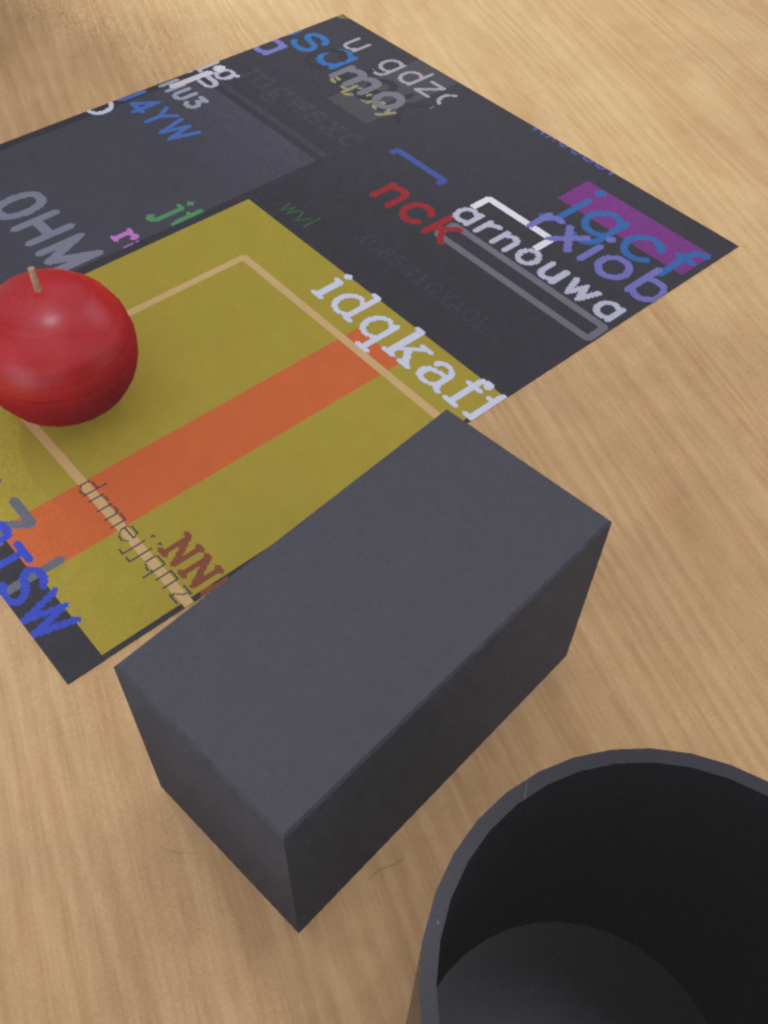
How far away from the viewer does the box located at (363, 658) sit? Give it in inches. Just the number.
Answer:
9.8
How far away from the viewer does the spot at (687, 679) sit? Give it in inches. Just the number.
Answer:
13.2
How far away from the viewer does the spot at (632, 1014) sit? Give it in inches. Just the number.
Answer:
10.5
